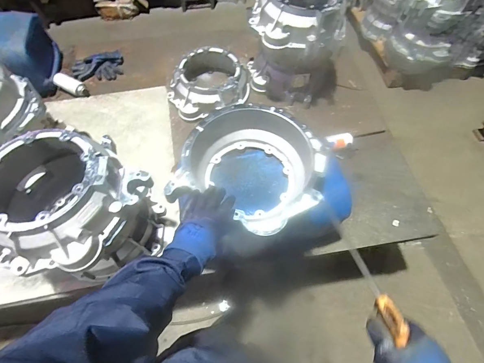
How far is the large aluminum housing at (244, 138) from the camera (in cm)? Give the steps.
Opposite edges: (182, 146), (322, 198)
Physical size ≈ 36.9 cm
Size in pixels = √((322 - 182)² + (198 - 146)²) = 149 px
Focal length ≈ 290 px
Distance = focal length × physical size / size in pixels = 290 × 36.9 / 149 = 71.8 cm
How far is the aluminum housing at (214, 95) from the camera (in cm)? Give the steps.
Opposite edges: (167, 88), (250, 88)
Physical size ≈ 32.8 cm
Size in pixels = 250 - 167 = 83 px
Distance = focal length × physical size / size in pixels = 290 × 32.8 / 83 = 114.6 cm
